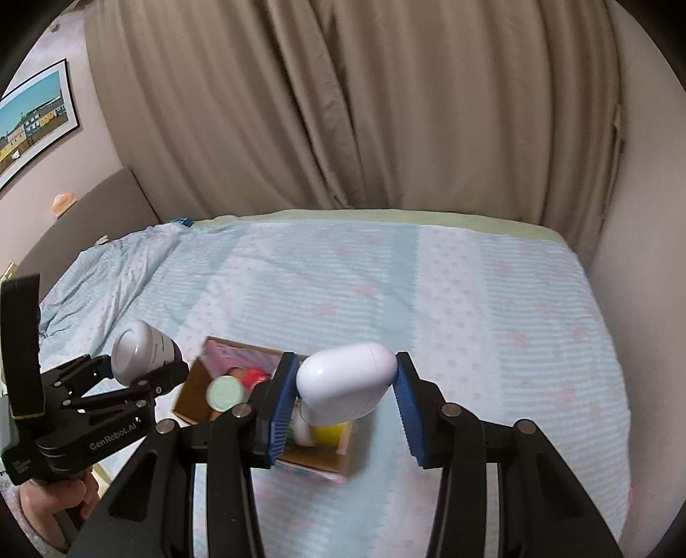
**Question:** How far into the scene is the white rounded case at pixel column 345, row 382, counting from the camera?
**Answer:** 10.2 cm.

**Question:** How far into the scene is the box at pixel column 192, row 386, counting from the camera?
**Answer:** 41.0 cm.

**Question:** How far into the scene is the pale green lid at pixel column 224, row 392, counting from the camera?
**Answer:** 38.9 cm.

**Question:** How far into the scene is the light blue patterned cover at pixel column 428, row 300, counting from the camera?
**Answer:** 55.7 cm.

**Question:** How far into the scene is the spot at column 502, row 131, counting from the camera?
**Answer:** 55.2 cm.

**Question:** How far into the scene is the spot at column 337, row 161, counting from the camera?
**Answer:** 84.6 cm.

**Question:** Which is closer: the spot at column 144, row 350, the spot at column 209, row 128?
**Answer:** The spot at column 144, row 350.

